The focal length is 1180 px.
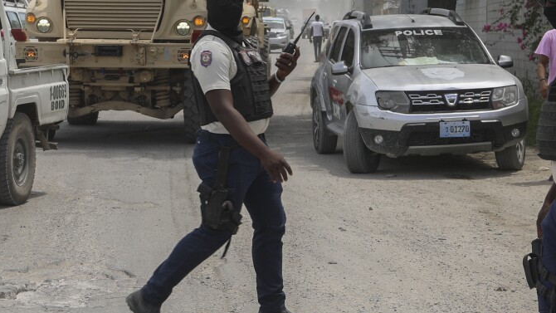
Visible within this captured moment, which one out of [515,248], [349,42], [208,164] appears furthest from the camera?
[349,42]

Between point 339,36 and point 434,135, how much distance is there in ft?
10.3

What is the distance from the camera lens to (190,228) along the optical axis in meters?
9.35

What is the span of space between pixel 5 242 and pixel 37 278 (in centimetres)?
128

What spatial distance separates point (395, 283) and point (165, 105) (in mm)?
8832

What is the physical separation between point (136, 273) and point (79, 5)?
28.8 ft

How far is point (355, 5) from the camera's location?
197 feet

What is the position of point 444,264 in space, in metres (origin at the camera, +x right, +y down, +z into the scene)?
(1.14, 0.74, 8.23)

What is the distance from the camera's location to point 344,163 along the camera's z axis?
14279 mm

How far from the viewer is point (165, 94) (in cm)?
1593

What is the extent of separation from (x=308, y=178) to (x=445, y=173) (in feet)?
5.44

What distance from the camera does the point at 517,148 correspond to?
43.7ft

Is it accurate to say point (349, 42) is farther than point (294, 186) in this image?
Yes

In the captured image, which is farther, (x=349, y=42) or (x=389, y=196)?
(x=349, y=42)

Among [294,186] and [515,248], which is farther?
[294,186]

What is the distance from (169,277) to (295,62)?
4.36ft

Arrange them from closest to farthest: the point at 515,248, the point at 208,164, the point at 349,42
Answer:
1. the point at 208,164
2. the point at 515,248
3. the point at 349,42

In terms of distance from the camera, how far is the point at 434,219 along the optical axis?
10190 millimetres

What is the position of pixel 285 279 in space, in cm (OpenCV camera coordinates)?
(5, 79, 758)

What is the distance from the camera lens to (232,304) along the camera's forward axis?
6.88 metres

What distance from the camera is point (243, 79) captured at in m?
5.94

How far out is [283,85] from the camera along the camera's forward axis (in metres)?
30.5

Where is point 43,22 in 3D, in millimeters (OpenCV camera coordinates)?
(-3177, -1827, 15804)
